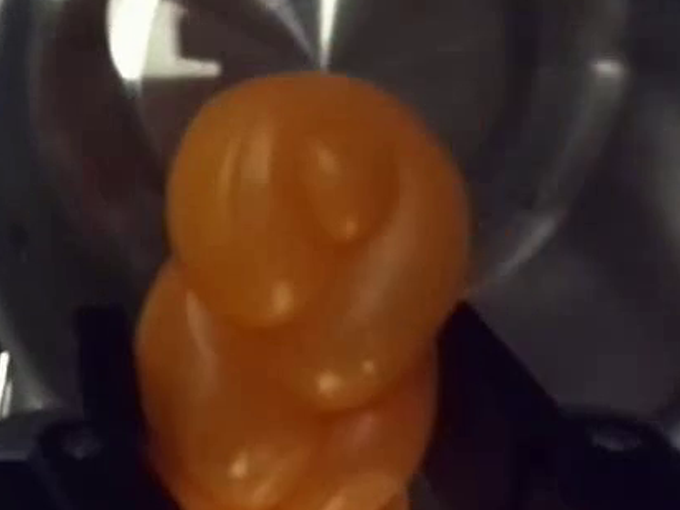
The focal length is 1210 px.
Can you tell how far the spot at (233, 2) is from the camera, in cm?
Roughly 18 centimeters.
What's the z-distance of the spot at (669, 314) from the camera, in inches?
I'd estimate 8 inches.
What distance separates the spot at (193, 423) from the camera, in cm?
The spot at (193, 423) sits about 14 centimeters away.
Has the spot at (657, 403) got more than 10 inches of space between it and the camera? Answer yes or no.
No.
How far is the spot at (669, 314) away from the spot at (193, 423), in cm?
~9 centimeters
